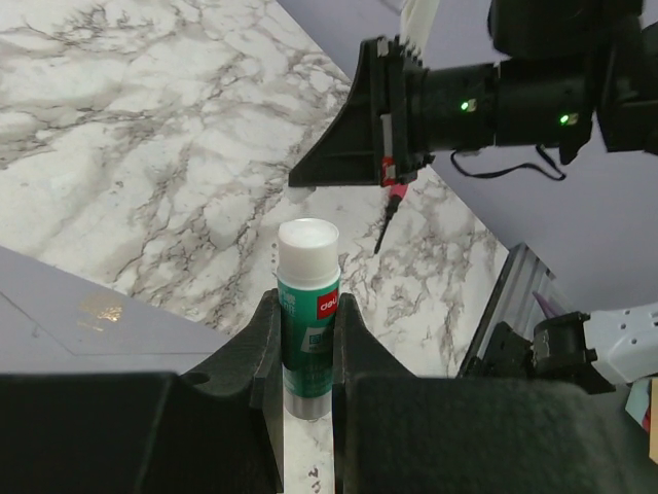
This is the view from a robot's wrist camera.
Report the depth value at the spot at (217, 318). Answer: 382mm.
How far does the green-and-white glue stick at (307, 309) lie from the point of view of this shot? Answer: 120mm.
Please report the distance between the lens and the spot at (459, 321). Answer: 562mm.
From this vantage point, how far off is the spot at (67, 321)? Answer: 314mm.
